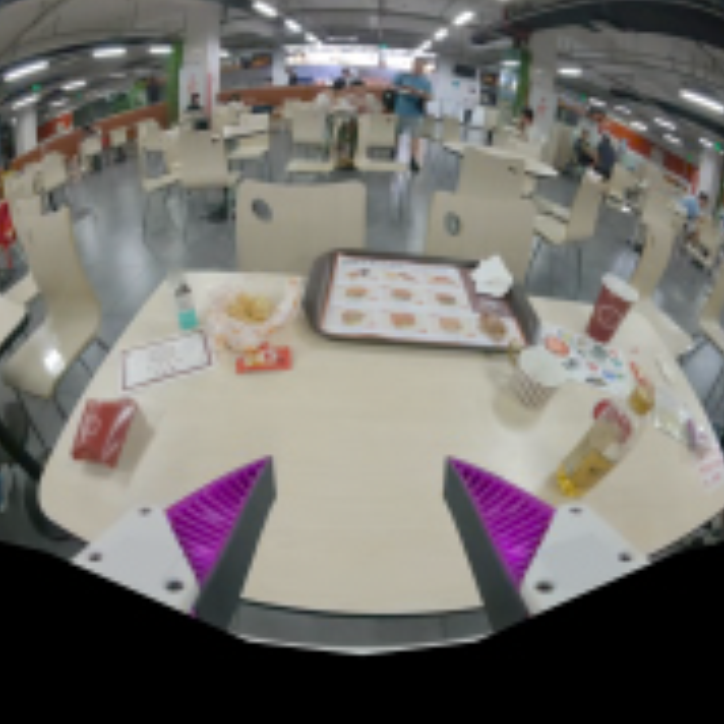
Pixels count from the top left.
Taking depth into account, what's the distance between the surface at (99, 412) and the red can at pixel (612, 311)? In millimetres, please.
886 mm
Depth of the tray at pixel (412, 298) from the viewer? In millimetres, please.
661 mm
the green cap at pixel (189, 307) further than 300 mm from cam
Yes
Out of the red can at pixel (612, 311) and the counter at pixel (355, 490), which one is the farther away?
The red can
